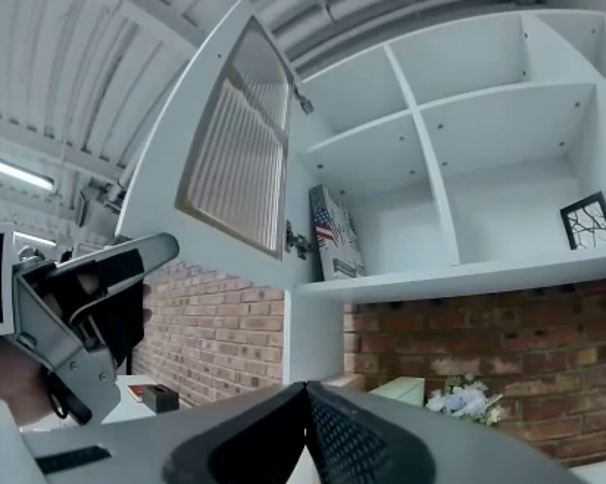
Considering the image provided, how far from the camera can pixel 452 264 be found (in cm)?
25.2

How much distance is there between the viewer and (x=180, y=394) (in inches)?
38.49

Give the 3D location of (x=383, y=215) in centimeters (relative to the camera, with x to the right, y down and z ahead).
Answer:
(22.1, -7.7, 59.7)

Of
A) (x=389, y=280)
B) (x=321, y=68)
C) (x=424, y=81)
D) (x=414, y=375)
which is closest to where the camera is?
(x=389, y=280)

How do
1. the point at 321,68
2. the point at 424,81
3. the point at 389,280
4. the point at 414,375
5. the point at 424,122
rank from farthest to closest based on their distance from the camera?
the point at 321,68, the point at 424,81, the point at 414,375, the point at 424,122, the point at 389,280

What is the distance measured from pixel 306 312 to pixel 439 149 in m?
0.465

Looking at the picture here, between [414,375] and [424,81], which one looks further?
[424,81]

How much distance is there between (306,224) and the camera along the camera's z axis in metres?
0.491

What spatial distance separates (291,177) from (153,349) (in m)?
1.596

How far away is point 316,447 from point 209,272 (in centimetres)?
114.6

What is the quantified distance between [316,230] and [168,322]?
1298mm

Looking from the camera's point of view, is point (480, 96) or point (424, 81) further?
point (424, 81)

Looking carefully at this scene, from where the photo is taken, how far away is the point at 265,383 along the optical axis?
27.78 inches

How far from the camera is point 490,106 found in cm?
31.6

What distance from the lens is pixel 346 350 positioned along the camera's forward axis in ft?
1.943

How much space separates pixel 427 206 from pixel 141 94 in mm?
2202

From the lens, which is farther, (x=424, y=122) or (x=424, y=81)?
(x=424, y=81)

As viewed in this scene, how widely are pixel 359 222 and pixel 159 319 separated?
148.3 cm

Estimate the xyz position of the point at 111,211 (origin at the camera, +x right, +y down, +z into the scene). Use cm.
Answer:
(-251.4, -47.8, 243.6)

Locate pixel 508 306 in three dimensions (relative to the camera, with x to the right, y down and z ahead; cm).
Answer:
(48.8, 13.9, 39.5)

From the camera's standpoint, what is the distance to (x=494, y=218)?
42.7 centimetres

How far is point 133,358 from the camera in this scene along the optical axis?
153.8cm

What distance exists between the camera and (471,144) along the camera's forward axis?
41.2cm
